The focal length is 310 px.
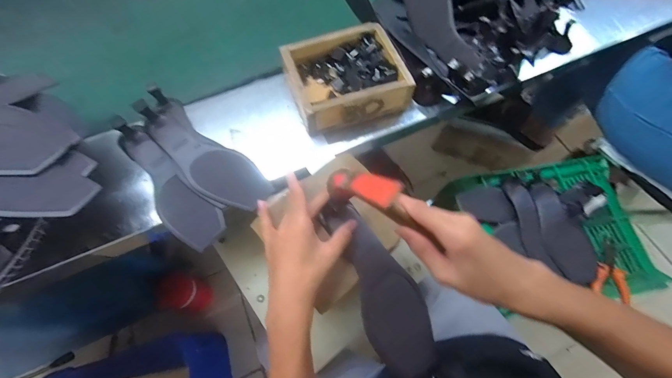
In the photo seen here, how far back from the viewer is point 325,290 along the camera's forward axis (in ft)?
1.225

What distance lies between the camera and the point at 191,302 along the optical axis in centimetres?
102.0

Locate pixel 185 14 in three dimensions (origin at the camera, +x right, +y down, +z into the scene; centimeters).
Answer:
(-34.6, -40.1, 70.1)

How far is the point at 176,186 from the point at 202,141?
0.082 metres

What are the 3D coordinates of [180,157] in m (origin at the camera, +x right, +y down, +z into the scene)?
(-0.241, -0.049, 0.474)

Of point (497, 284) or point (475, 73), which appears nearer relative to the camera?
point (497, 284)

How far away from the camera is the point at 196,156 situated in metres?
0.473

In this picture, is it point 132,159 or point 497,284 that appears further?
point 132,159

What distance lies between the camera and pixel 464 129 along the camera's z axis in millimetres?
1240

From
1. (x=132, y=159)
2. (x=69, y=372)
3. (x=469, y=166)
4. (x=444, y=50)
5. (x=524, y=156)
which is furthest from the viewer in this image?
(x=469, y=166)

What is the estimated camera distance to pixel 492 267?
0.922 ft

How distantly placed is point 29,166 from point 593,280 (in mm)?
934

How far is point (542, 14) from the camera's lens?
530mm

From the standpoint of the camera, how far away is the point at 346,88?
1.695ft

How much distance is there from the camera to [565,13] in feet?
1.815

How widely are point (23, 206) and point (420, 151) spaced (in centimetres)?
135.6

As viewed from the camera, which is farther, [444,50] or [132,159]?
[444,50]

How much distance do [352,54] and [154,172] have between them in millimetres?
377

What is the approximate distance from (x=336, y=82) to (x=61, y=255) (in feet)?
1.637

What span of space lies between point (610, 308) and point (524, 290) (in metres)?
0.087

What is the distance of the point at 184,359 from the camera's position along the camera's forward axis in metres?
0.815

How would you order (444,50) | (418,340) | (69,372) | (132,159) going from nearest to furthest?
(418,340) → (132,159) → (444,50) → (69,372)

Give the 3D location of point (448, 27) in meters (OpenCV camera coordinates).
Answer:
(0.195, -0.278, 0.528)
